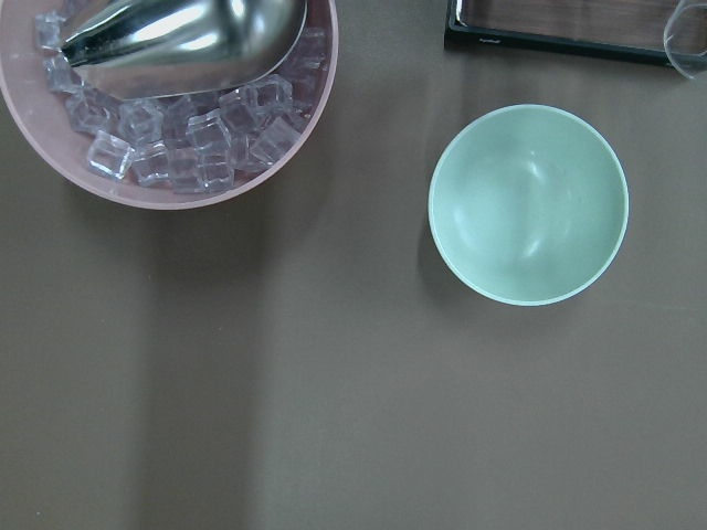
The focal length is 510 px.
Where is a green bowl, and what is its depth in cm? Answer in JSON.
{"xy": [528, 204], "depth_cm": 39.2}
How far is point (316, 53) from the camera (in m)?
0.326
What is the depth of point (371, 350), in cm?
39.8
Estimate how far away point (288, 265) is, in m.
0.396
